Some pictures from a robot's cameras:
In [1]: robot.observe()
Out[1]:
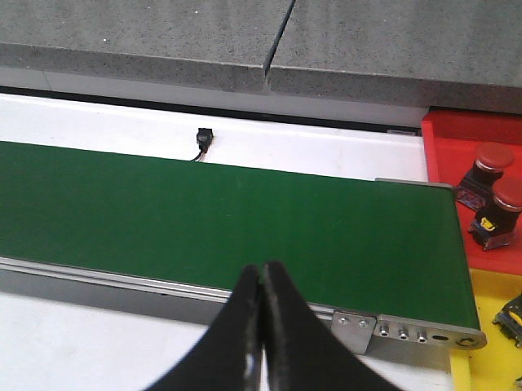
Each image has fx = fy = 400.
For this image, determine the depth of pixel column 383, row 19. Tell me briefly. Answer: Depth: 61.5 centimeters.
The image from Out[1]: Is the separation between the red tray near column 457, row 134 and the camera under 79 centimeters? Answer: yes
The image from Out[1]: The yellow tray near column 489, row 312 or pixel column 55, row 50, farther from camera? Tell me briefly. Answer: Pixel column 55, row 50, by depth.
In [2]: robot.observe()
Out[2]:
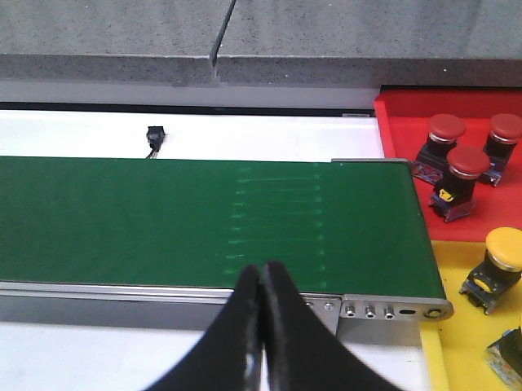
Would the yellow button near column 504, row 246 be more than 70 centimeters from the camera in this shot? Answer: no
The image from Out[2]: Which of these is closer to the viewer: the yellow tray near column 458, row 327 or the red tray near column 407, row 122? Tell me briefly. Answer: Looks like the yellow tray.
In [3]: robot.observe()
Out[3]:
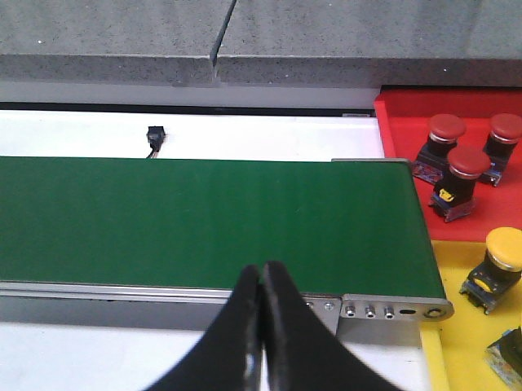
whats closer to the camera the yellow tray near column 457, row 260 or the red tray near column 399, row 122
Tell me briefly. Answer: Closer: the yellow tray
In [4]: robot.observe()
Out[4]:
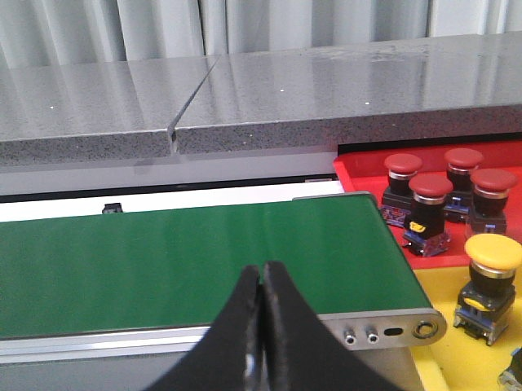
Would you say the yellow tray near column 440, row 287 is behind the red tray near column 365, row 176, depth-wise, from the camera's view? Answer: no
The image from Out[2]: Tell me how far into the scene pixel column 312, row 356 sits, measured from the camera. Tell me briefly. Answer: Close to 6.9 centimeters.
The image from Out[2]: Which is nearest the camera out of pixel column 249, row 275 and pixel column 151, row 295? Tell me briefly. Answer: Looks like pixel column 249, row 275.
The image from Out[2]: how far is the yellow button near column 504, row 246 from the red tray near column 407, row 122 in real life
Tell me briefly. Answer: 27.2 centimeters
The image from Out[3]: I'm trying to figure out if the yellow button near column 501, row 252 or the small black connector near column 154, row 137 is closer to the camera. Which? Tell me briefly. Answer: The yellow button is closest.
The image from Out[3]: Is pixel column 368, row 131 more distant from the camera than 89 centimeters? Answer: no
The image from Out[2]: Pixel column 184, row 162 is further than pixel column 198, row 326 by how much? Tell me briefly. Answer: It's 5.7 centimeters farther away.
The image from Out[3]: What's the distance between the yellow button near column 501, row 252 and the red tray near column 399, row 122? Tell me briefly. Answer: It's about 27.7 centimeters.
